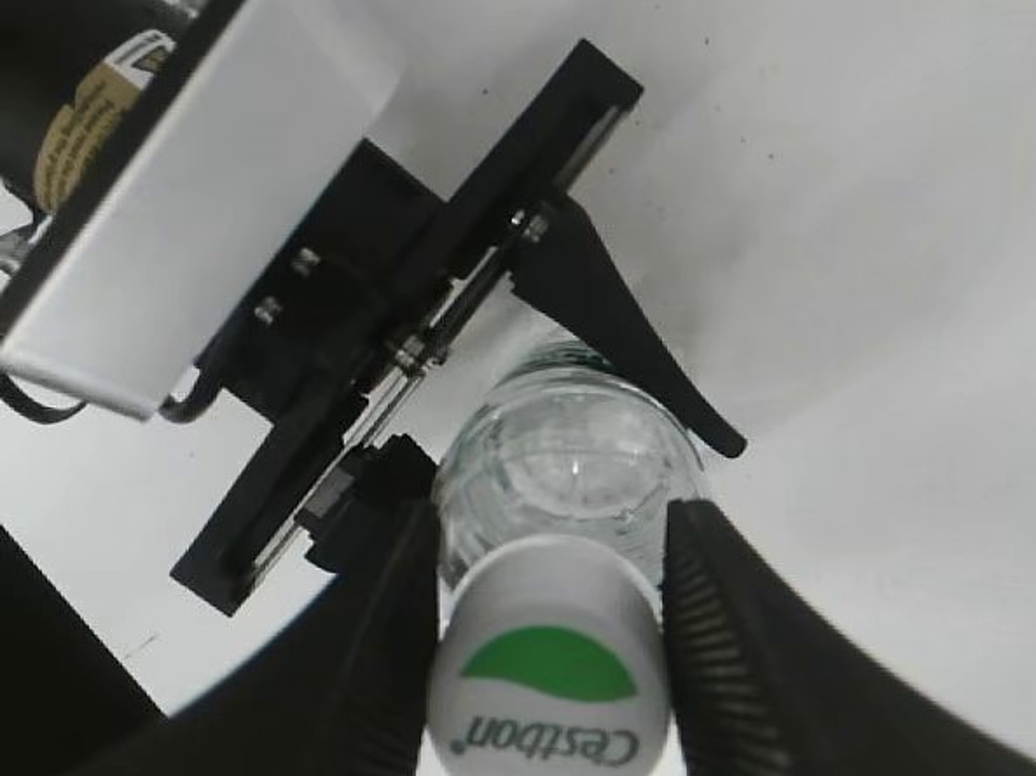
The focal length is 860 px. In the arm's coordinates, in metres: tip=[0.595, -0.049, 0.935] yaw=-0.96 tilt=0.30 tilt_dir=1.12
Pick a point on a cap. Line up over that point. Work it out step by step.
Cap: pixel (545, 708)
Spot straight below the gripper: (555, 567)
Gap right in the image ≈ 0.001 m
Gap up in the image ≈ -0.012 m
Image right, in the arm's axes = (cos(yaw), sin(yaw)) = (cos(-0.96), sin(-0.96)) = (0.574, -0.819)
Image up, in the arm's axes = (-sin(yaw), cos(yaw)) = (0.819, 0.574)
Move = gap right · image right + gap up · image up = 0.001 · (0.574, -0.819) + (-0.012) · (0.819, 0.574) = (-0.009, -0.008) m
New position = tip + move = (0.595, -0.049) + (-0.009, -0.008) = (0.586, -0.057) m
Distance to move = √((-0.009)² + (-0.008)²) = 0.012 m
Lined up before the move (within 0.02 m)? 0.012 < 0.02, so yes
